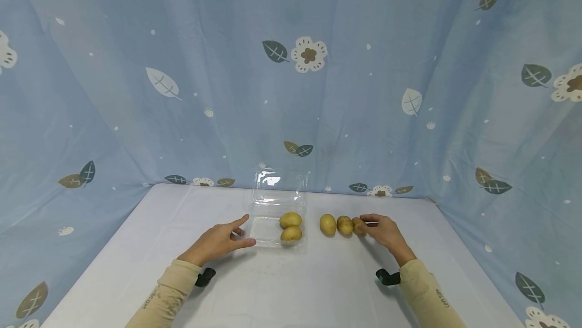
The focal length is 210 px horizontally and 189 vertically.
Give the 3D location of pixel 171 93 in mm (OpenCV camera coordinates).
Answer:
(-296, -189, 511)

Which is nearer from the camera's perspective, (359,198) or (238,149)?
(238,149)

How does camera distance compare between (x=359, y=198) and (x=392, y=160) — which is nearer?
(x=392, y=160)

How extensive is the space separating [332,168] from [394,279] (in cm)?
36.0

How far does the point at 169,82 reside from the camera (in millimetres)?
496

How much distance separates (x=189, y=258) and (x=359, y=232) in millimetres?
435

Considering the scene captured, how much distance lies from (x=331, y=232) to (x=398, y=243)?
7.03 inches

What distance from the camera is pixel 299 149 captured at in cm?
63.9

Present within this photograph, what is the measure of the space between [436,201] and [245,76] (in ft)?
2.572

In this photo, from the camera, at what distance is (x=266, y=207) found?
671mm

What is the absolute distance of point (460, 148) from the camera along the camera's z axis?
61.9 cm

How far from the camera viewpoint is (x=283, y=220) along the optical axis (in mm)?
612

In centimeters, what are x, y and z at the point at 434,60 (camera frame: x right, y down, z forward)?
(33.3, -27.1, 49.8)

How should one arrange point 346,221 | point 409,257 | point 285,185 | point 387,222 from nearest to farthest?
point 409,257, point 387,222, point 346,221, point 285,185

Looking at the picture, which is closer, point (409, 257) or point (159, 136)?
point (409, 257)

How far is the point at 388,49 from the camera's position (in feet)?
1.559

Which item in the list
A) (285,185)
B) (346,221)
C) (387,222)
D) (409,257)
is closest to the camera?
(409,257)

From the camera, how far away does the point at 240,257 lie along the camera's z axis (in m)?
0.536

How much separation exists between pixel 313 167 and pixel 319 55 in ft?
1.148

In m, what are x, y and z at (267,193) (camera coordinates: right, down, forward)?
(-0.089, 0.114, 0.731)

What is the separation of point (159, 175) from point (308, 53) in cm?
60.2

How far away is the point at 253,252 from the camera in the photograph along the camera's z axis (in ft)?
1.798

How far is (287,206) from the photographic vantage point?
684mm
